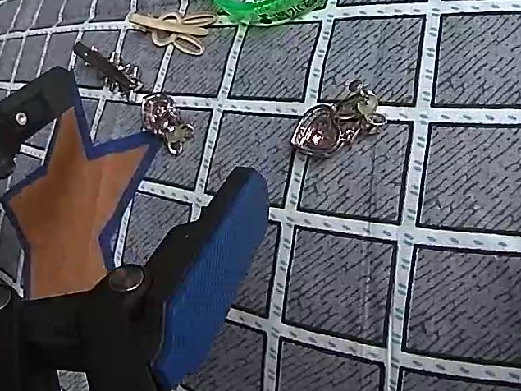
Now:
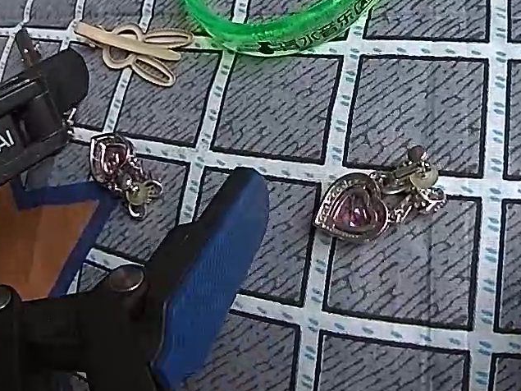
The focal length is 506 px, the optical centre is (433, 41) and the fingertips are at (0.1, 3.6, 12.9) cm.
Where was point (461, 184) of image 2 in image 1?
[399, 111]
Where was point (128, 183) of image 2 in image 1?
[169, 128]
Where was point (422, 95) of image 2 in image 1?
[375, 46]
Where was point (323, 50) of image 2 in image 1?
[308, 17]
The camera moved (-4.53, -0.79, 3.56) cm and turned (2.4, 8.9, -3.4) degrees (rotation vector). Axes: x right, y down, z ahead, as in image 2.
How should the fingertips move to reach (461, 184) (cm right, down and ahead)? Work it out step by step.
In image 1: (399, 111)
Lens distortion: small
With the camera's turn undone = (399, 111) rotated by (-2.4, -8.9, 3.4) degrees = (313, 130)
Disparity in x = 313 - 461 = -148 px
Pixels from centre = 313 - 433 = -120 px
Depth = (focal length * move right - pixels from centre * move ahead) / disparity = (506 * (-4.53) - (-120) * 3.56) / (-148) = (-2292.18 - (-427.2)) / (-148) = -1864.98 / (-148) = 12.6 cm
Right of the camera = (x - centre x) * depth / focal length = (461 - 433) * 12.6 / 506 = 0.7 cm
Down from the camera = (y - centre y) * depth / focal length = (184 - 41) * 12.6 / 506 = 3.6 cm
From the fingertips = (right, down, depth) - fingertips = (0.7, 3.6, 12.6) - (0.1, 3.6, 12.9) = (0.6, 0.0, -0.3) cm
Between the fingers? yes
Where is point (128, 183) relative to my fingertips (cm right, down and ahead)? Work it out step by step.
In image 1: (169, 128)
Lens distortion: noticeable, but triangulation still works here
With the camera's turn undone = (169, 128) rotated by (-2.4, -8.9, 3.4) degrees = (50, 140)
Disparity in x = 50 - 128 = -78 px
Pixels from centre = 50 - 433 = -383 px
Depth = (focal length * move right - pixels from centre * move ahead) / disparity = (506 * (-4.53) - (-383) * 3.56) / (-78) = (-2292.18 - (-1363.48)) / (-78) = -928.7 / (-78) = 11.9 cm
Right of the camera ~ -8.6 cm
Down from the camera ~ 4.0 cm
From the fingertips = (right, down, depth) - fingertips = (-8.6, 4.0, 11.9) - (0.1, 3.6, 12.9) = (-8.7, 0.4, -1.0) cm
Between the fingers? no
